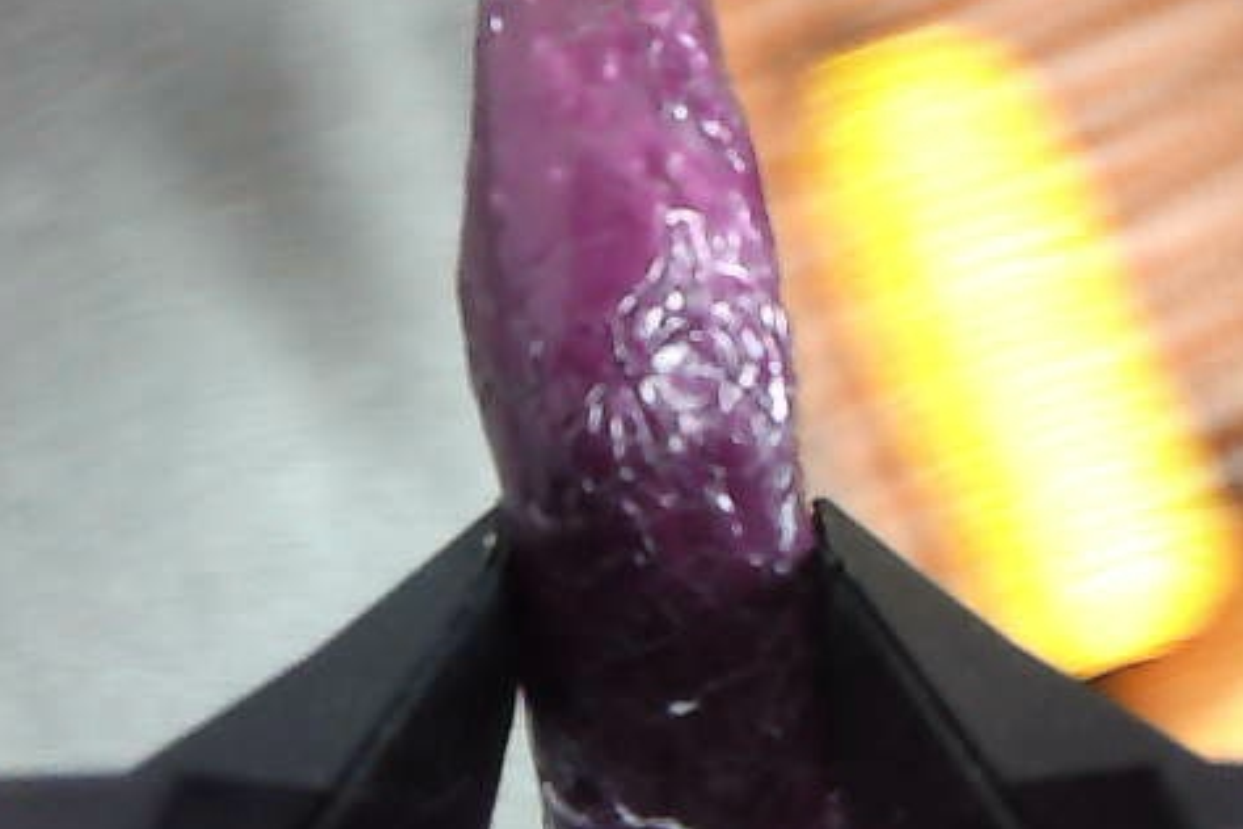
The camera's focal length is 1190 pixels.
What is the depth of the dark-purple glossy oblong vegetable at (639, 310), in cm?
10.9
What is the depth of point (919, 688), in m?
0.091
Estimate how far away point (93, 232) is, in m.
0.337
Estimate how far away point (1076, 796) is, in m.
0.067
